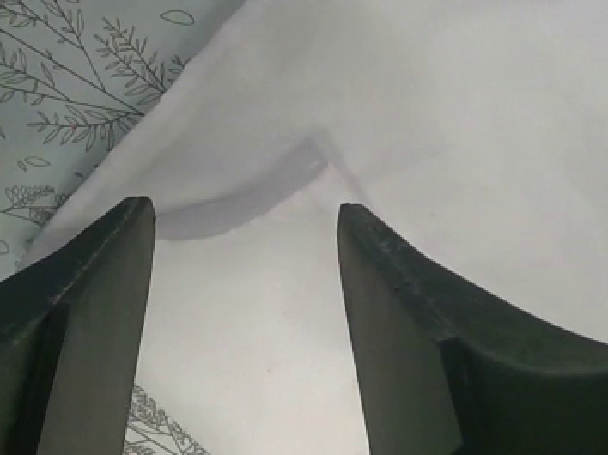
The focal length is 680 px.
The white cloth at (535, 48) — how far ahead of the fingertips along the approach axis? Around 0.084 m
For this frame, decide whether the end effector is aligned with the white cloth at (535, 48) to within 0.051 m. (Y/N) N
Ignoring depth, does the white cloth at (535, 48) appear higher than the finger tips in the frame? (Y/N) Y
